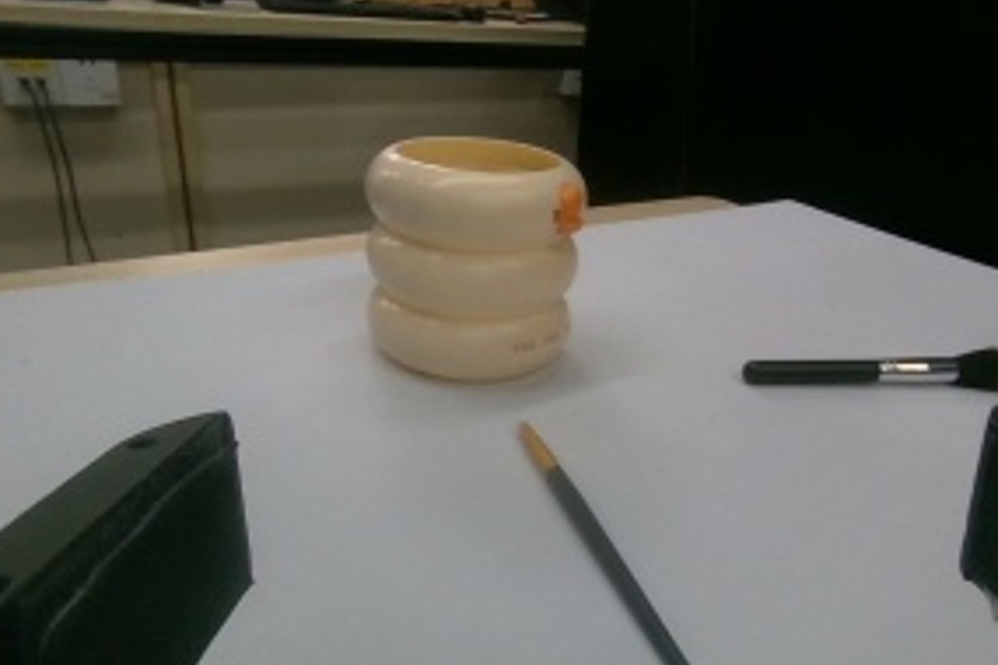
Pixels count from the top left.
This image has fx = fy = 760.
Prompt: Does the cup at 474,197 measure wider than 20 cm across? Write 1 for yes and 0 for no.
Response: 0

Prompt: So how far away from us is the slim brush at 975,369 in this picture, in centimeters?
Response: 40.1

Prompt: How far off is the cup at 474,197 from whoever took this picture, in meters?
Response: 0.318

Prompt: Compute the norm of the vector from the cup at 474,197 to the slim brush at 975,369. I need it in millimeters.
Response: 281

